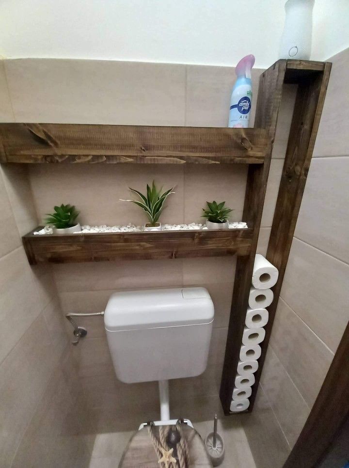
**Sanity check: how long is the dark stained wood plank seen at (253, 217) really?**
Best guess, 1192 mm.

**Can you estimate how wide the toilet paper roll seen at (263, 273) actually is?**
Something like 90 mm.

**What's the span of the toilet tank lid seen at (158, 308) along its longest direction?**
I make the toilet tank lid seen at (158, 308) about 378 mm.

